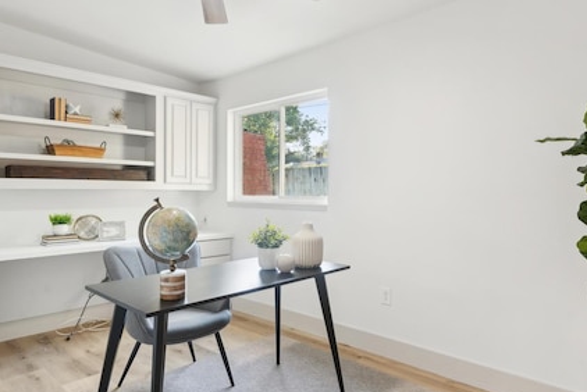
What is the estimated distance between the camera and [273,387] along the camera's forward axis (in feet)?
8.06

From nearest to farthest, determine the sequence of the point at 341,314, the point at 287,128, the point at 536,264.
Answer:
the point at 536,264 < the point at 341,314 < the point at 287,128

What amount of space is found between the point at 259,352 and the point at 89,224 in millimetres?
1849

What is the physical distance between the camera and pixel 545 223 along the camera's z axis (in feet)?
7.19

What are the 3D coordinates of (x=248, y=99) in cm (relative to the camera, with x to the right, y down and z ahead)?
(-45, -99, 400)

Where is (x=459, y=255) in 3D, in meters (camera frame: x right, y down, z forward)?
(1.08, 0.38, 2.54)

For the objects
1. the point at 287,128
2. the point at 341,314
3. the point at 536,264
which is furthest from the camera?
the point at 287,128

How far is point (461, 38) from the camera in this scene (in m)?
2.51

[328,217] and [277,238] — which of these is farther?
[328,217]

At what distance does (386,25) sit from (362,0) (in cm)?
40

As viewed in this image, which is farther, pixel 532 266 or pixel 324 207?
pixel 324 207

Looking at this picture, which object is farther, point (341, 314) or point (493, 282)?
point (341, 314)

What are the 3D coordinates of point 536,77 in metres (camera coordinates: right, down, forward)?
(1.40, -0.69, 2.22)

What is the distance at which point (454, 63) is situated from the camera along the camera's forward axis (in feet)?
8.34

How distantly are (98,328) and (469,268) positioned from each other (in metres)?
3.11

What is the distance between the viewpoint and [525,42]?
2257mm

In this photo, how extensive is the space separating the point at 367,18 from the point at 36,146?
2.89 m

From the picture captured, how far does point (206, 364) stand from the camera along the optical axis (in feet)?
9.10

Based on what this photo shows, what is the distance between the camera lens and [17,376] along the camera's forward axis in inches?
105

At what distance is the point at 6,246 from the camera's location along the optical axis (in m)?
3.12

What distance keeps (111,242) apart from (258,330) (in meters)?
1.47

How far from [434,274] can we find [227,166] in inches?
96.3

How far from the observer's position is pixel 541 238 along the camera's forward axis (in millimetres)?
2209
